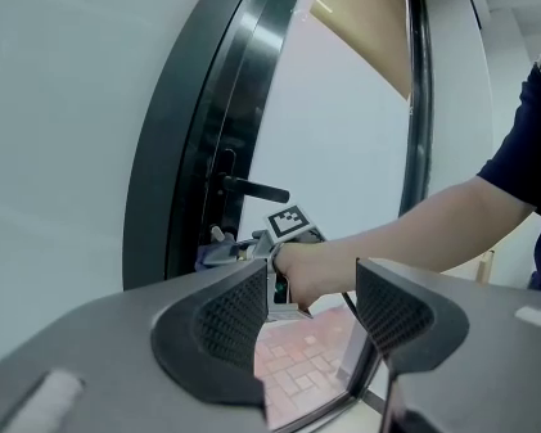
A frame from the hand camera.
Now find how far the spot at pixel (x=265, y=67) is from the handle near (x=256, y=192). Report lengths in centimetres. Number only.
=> 24.3
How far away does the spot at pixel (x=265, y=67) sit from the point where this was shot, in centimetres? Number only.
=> 30.5
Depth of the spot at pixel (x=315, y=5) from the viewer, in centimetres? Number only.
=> 30.7
